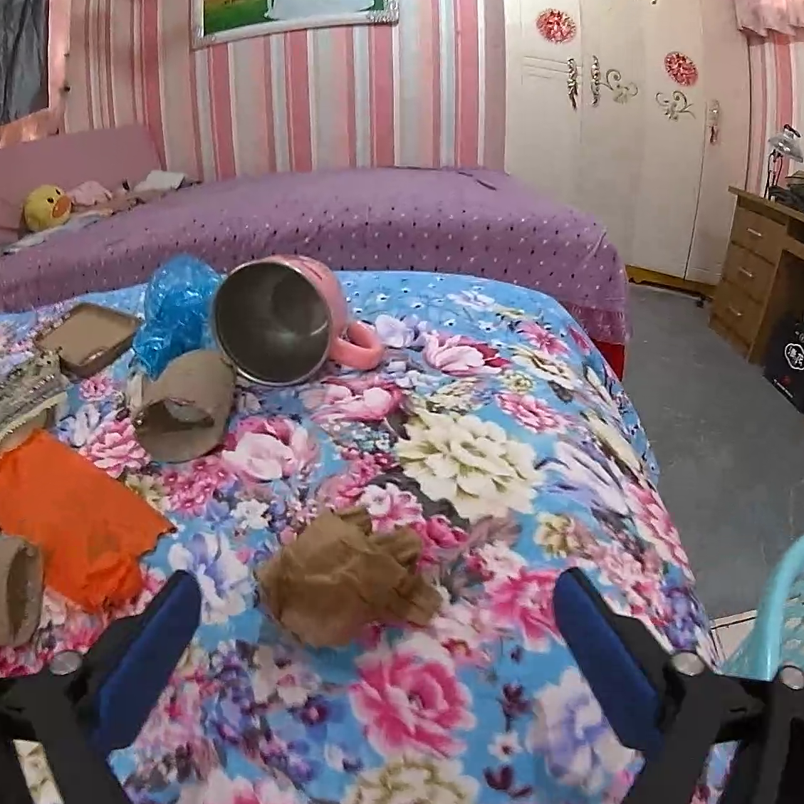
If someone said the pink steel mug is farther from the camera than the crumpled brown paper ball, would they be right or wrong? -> right
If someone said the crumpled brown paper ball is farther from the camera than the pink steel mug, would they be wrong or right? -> wrong
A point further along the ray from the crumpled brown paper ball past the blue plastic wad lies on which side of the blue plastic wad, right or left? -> left
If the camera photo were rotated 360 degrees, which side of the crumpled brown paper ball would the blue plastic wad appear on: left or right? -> left
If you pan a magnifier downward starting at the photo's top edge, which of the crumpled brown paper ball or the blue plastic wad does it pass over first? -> the blue plastic wad
